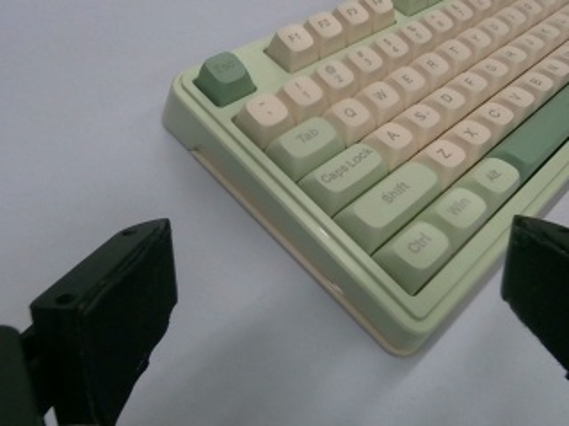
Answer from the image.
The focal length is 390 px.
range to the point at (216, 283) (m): 0.144
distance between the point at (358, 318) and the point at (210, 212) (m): 0.074
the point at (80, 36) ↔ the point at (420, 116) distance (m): 0.201
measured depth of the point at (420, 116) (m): 0.158
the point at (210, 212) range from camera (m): 0.163
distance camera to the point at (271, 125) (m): 0.146
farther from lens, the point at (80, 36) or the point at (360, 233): point at (80, 36)
